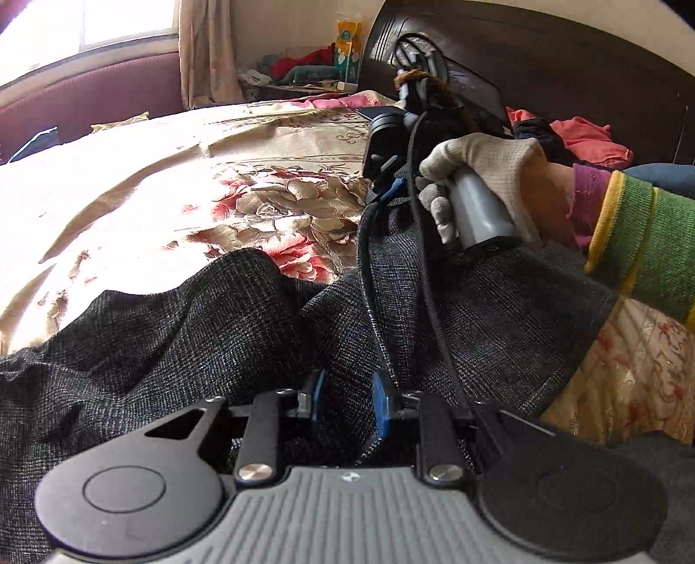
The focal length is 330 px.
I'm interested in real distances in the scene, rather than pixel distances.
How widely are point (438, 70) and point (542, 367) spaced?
247mm

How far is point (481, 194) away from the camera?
19.1cm

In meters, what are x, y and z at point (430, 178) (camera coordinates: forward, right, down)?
(0.226, 0.061, -0.093)

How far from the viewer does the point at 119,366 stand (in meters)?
0.171

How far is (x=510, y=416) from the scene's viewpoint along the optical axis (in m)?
0.082

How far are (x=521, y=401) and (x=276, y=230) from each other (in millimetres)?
267

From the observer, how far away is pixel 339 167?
1.550 feet

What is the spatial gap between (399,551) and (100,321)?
22.9 centimetres

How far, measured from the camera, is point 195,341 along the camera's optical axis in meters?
0.190

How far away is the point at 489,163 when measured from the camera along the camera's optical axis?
186 mm

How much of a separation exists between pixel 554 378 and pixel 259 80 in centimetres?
203.7

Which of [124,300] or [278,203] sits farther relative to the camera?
[278,203]

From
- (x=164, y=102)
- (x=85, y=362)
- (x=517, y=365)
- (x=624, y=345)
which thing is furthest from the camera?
(x=164, y=102)

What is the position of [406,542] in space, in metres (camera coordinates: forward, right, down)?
(0.042, 0.010, 0.039)

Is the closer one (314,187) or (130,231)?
(130,231)

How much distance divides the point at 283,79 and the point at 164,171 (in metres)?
1.547

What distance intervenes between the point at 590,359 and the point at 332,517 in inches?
12.19

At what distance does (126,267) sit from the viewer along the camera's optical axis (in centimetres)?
25.5

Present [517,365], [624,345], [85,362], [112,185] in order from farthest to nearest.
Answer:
[112,185] → [624,345] → [517,365] → [85,362]

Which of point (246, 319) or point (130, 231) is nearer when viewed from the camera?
point (246, 319)

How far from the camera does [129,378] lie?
0.168 metres

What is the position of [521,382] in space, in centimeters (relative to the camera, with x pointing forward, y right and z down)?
(20.8, 12.5, 5.8)

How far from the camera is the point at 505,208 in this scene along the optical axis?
0.184 meters
